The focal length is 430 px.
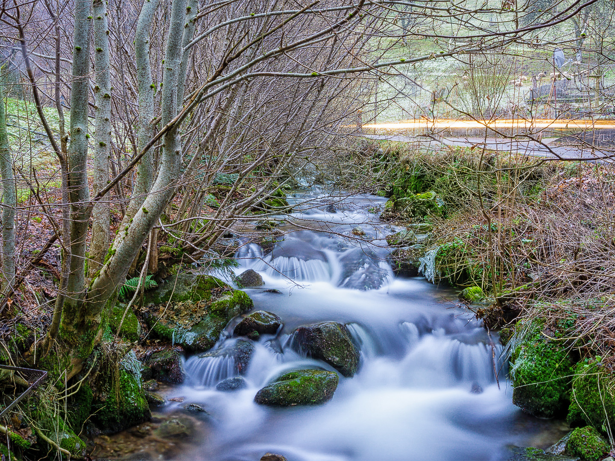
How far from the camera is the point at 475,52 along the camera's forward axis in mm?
2645

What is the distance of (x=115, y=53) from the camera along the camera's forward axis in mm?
6871

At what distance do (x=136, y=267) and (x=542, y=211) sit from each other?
252 inches

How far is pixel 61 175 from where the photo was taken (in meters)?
3.40

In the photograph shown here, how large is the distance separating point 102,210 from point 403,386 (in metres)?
4.87

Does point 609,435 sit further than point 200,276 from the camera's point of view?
No

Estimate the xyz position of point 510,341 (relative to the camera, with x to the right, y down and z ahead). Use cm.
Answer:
(281, 154, 602)

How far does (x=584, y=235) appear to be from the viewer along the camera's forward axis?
5641 millimetres

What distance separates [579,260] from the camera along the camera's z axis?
5.42m

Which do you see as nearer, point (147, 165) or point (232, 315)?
point (147, 165)

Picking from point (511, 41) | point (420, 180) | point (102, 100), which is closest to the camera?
point (511, 41)

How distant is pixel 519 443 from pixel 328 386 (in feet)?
7.82

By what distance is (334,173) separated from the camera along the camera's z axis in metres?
10.6

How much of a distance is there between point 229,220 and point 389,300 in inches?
138

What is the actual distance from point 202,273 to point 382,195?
29.4ft

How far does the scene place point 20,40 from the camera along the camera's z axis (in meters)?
3.02

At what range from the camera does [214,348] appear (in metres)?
6.65

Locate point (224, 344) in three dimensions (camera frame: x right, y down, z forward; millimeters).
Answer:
(-1284, 1774, 6714)

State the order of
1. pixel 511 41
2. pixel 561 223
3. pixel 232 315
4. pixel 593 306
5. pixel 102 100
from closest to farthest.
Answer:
pixel 511 41, pixel 102 100, pixel 593 306, pixel 561 223, pixel 232 315

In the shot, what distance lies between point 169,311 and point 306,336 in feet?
7.41

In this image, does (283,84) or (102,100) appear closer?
(102,100)

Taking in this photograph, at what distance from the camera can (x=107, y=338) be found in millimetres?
4954

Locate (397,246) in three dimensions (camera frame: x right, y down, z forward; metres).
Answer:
(1.93, 0.34, 9.31)
